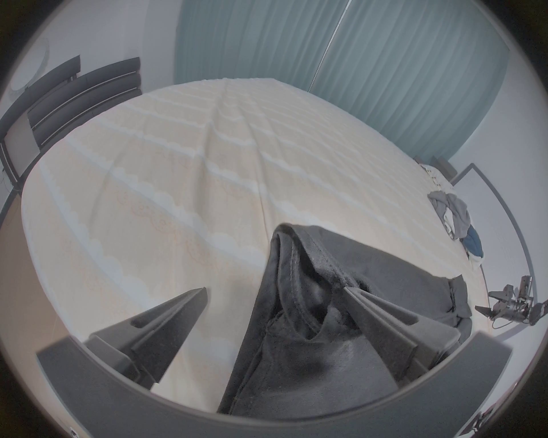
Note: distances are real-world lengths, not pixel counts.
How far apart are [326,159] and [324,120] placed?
30.1cm

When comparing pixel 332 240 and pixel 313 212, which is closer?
pixel 332 240

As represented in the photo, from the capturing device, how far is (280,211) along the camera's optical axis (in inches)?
6.36

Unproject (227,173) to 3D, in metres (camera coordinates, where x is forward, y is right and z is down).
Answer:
(0.169, -0.055, -0.054)

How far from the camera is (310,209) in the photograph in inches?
7.02

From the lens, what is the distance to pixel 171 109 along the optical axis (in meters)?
0.233

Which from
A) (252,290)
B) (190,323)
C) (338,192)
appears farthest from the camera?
(338,192)

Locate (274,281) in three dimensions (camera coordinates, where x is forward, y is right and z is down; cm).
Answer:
(11.3, 0.2, 5.0)

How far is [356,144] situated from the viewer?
0.407 m

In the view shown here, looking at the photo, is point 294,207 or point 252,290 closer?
point 252,290

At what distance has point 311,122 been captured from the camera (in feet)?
1.250

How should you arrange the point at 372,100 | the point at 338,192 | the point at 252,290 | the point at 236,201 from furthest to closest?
the point at 372,100 → the point at 338,192 → the point at 236,201 → the point at 252,290

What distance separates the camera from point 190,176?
0.490 ft

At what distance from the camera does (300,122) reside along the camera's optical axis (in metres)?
0.346

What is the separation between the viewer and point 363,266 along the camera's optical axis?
0.476 ft

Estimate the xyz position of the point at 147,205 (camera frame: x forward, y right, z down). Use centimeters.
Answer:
(11.7, -12.2, -1.4)

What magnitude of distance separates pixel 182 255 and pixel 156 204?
0.062 meters

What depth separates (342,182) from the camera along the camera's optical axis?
0.237 metres

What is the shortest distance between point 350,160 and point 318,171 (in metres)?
0.141

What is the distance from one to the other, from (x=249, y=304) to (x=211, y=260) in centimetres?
4.6

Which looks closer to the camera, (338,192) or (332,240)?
(332,240)

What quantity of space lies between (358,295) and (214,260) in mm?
107
